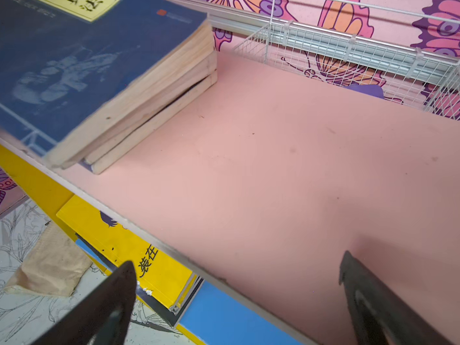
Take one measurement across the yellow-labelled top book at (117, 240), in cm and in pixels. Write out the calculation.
Actual size ≈ 21.4 cm
Endpoints: (67, 201), (186, 295)
Size in the image = √((186 - 67)² + (295 - 201)²) = 152 px
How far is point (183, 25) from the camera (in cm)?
16.1
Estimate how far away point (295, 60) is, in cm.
41.8
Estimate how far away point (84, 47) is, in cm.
14.8
